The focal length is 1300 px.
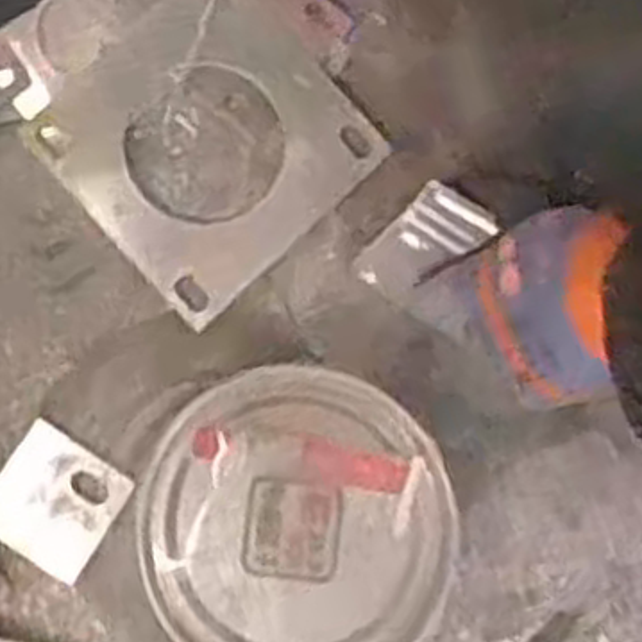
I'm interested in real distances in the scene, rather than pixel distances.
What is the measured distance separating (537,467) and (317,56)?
27.5cm

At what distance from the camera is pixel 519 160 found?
0.808 meters

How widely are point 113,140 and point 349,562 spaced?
0.907 feet

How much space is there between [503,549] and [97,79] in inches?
14.23

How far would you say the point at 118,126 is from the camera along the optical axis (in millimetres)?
763

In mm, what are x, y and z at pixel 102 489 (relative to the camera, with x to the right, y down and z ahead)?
(-126, 96, 757)

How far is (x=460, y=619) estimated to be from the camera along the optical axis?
2.572 feet

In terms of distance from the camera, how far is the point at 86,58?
75.5 centimetres

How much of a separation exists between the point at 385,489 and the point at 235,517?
0.265ft

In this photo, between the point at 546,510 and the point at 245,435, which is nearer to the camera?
the point at 245,435

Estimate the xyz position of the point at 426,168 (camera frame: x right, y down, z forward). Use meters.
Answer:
(0.064, -0.093, 0.793)

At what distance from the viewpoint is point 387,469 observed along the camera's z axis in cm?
70.9

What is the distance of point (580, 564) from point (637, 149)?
0.820 feet

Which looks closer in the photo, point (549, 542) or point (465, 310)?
point (465, 310)

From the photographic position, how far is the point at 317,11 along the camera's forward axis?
2.549 feet

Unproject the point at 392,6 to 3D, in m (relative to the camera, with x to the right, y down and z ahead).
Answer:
(0.045, -0.193, 0.786)

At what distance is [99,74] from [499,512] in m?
0.347

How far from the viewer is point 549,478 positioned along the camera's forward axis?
785 mm

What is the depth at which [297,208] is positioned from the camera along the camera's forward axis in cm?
77.8

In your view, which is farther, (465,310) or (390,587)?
(390,587)

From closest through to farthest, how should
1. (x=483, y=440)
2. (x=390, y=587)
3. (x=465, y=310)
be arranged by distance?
(x=465, y=310)
(x=390, y=587)
(x=483, y=440)

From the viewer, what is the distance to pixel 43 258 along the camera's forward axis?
763 millimetres

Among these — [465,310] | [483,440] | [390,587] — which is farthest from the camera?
[483,440]
